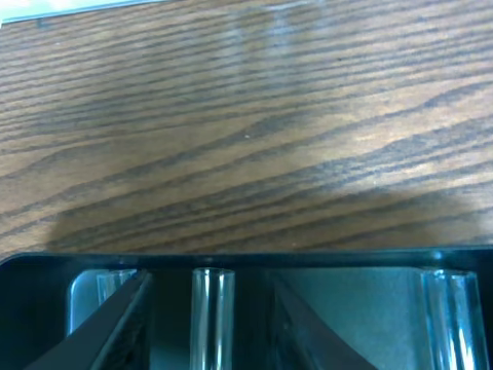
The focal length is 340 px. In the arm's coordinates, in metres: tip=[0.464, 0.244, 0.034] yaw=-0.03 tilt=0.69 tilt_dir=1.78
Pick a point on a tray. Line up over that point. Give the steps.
Tray: at (8, 298)
Spot straight below the gripper: (222, 282)
Error right in the picture: about -0.071 m
Error up in the picture: about -0.006 m
Picture right, in the arm's axes = (cos(yaw), sin(yaw)) = (cos(-0.03), sin(-0.03)) = (1.000, -0.030)
Picture up, in the arm's axes = (-sin(yaw), cos(yaw)) = (0.030, 1.000)
Move = error right * picture right + error up * picture up = -0.071 * (1.000, -0.030) + (-0.006) * (0.030, 1.000) = (-0.071, -0.004) m
New position = tip + move = (0.464, 0.244) + (-0.071, -0.004) = (0.393, 0.240) m
Length of the move = sqrt((-0.071)^2 + (-0.004)^2) = 0.071 m
Lined up before the move (within 0.02 m)? 0.071 >= 0.02, so no
